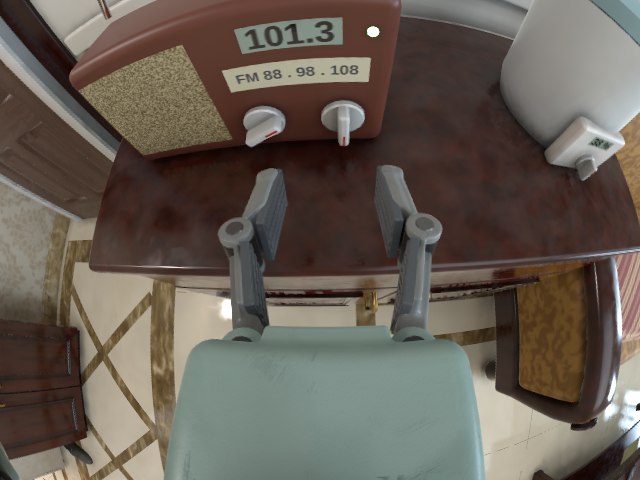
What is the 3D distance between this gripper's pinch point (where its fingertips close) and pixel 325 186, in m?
0.115

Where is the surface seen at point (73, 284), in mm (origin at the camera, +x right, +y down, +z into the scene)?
(-1487, 268, 1091)

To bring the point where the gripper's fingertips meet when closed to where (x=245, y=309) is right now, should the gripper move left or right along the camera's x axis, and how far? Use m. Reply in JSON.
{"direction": "left", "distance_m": 0.029}

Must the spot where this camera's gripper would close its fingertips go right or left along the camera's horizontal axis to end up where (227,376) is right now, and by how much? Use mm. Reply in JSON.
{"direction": "left", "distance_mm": 25}

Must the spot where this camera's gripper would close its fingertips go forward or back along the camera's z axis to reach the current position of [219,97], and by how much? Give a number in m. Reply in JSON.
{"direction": "forward", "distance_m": 0.054}

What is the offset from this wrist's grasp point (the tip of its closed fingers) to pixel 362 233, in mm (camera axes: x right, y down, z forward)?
(32, 15, 96)

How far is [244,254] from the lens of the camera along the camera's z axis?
95mm

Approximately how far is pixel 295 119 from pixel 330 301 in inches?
22.40

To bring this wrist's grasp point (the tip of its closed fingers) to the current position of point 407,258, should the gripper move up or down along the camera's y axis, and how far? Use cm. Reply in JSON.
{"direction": "down", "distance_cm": 2.8}

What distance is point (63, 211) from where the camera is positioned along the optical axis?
3.409ft

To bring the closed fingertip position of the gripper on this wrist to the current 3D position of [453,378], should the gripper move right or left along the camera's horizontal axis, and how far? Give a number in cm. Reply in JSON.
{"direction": "right", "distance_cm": 2.3}

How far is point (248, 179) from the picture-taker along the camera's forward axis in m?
0.254

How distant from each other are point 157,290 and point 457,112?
50.00 inches

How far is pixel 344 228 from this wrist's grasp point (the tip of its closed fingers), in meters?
0.100

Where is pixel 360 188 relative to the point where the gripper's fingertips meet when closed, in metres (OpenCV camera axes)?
(0.033, -0.027, 0.108)

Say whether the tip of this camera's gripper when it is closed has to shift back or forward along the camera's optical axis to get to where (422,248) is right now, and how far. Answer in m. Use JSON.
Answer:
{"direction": "back", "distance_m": 0.043}

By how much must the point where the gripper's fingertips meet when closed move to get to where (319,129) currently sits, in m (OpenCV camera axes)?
(-0.006, -0.084, 0.103)

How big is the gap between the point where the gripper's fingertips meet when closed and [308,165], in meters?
0.131

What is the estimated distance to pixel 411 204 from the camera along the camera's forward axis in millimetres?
110

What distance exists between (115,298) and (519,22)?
1.811 m
